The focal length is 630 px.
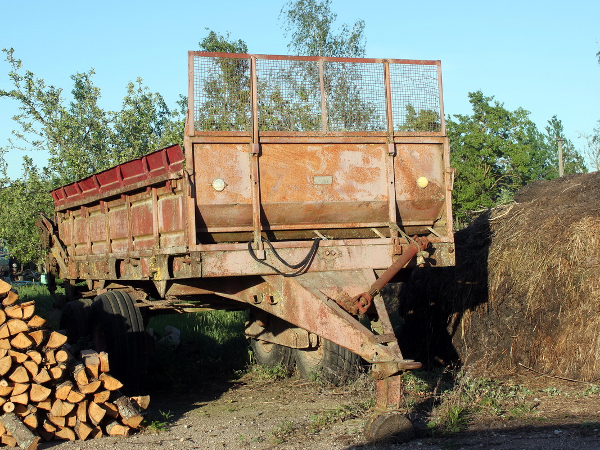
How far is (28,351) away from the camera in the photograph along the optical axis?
4.96 m

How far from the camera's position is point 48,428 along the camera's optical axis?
16.1ft

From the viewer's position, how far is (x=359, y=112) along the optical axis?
574 centimetres

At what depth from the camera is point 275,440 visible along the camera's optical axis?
15.8 feet

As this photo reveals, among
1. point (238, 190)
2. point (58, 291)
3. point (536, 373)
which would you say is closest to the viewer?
point (238, 190)

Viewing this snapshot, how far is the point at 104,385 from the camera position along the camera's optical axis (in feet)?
16.8

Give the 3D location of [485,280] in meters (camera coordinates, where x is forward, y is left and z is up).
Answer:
(7.03, -2.07, -0.62)

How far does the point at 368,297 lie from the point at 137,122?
14266mm

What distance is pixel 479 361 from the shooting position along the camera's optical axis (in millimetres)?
6727

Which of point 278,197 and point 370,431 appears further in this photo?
point 278,197

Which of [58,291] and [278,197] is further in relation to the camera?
[58,291]

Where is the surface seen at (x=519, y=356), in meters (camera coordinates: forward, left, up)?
(6.69, -2.32, -1.39)

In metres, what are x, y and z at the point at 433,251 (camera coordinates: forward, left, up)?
(5.57, -1.18, -0.23)

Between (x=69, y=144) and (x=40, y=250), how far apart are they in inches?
116

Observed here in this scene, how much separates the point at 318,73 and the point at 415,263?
6.24 ft

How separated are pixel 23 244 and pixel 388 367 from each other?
14.3 meters

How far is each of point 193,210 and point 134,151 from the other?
510 inches

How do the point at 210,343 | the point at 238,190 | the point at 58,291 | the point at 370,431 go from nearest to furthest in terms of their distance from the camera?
1. the point at 370,431
2. the point at 238,190
3. the point at 210,343
4. the point at 58,291

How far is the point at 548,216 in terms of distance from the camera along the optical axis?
272 inches

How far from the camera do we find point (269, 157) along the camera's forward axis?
540 cm

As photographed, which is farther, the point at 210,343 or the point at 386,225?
the point at 210,343

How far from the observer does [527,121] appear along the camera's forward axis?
25.0 metres

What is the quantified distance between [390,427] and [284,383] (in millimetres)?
2994
